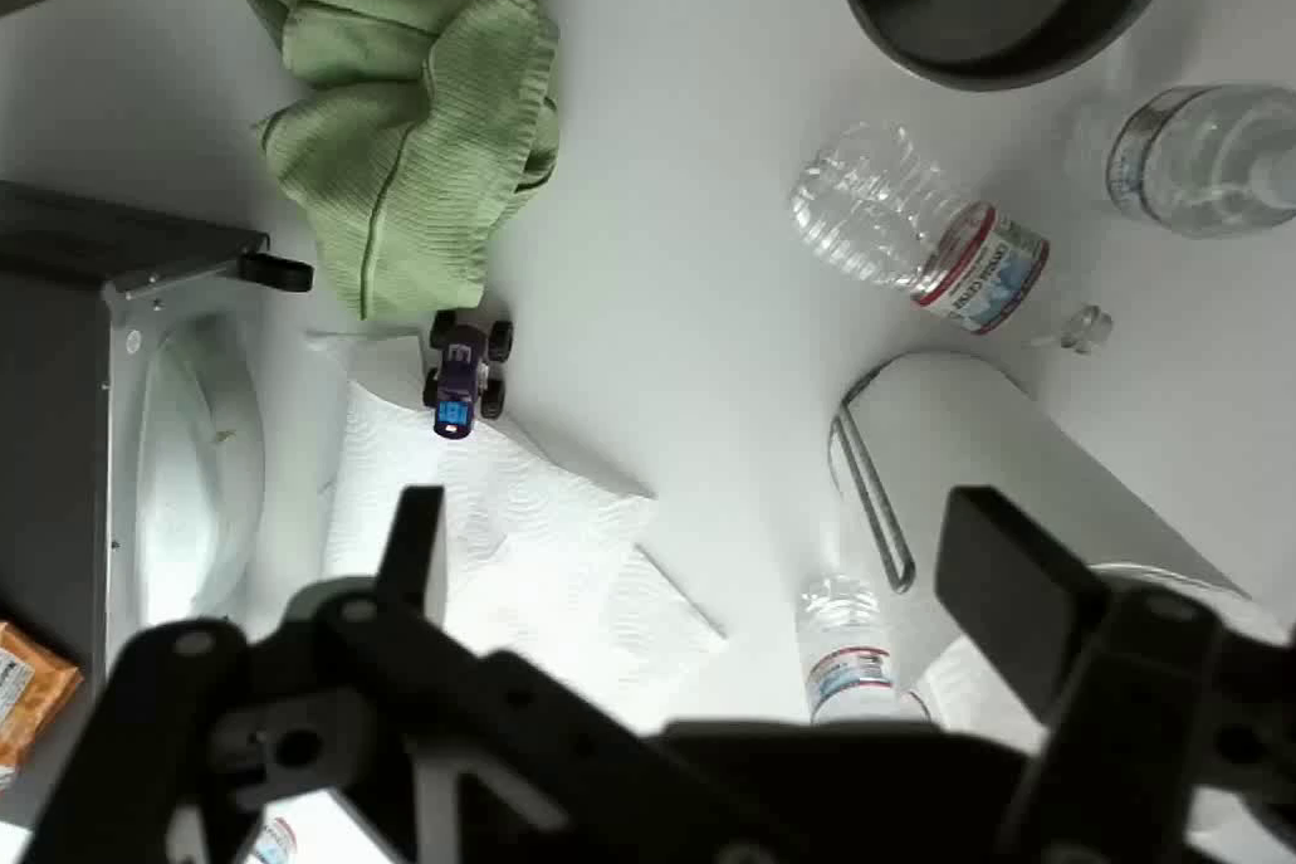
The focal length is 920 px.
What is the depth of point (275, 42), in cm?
56.9
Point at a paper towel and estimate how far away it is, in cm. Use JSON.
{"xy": [565, 598], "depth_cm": 66.9}
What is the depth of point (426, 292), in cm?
57.5
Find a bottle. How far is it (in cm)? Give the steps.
Pixel: (917, 239)
Endpoints: (816, 157), (1058, 345)
Span in pixels = √((1058 - 816)² + (345 - 157)²) = 306 px
Actual span ≈ 18.8 cm
Distance = focal length × actual span / span in pixels = 920 × 18.8 / 306 = 56.5 cm
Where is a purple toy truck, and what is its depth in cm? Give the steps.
Pixel: (459, 384)
Endpoints: (456, 438), (473, 326)
Span in pixels = √((473 - 456)² + (438 - 326)²) = 113 px
Actual span ≈ 7.3 cm
Distance = focal length × actual span / span in pixels = 920 × 7.3 / 113 = 59.4 cm
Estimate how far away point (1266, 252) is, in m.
0.524
